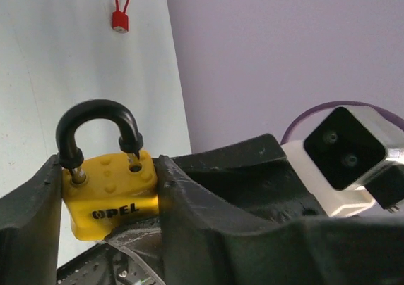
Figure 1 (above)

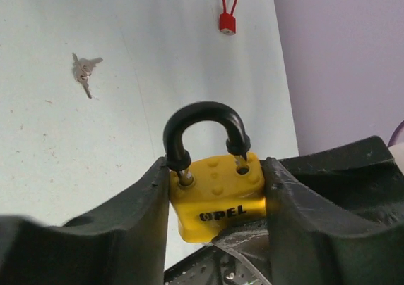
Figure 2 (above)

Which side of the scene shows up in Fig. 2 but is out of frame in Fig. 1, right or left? Left
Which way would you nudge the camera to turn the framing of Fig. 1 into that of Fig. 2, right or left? Left
